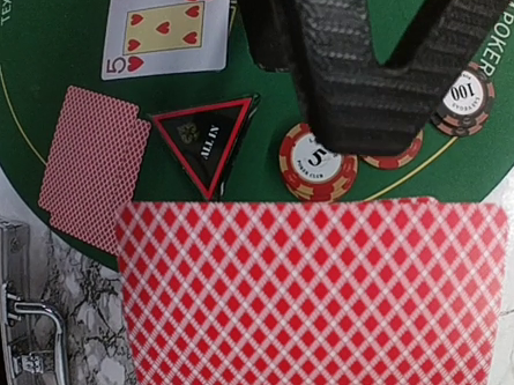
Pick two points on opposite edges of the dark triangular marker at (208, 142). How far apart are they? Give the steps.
Real size ≈ 4.8 cm
Edge pixels: (201, 107), (218, 190)
Size in pixels = √((218 - 201)² + (190 - 107)²) = 85 px
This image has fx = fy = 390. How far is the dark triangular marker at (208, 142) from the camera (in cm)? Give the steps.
Distance = focal length × real size / size in pixels = 390 × 4.8 / 85 = 22.0 cm
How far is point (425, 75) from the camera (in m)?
0.06
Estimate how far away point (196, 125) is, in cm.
21.2
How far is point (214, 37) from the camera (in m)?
0.22
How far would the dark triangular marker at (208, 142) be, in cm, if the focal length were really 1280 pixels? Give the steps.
Distance = focal length × real size / size in pixels = 1280 × 4.8 / 85 = 72.3 cm
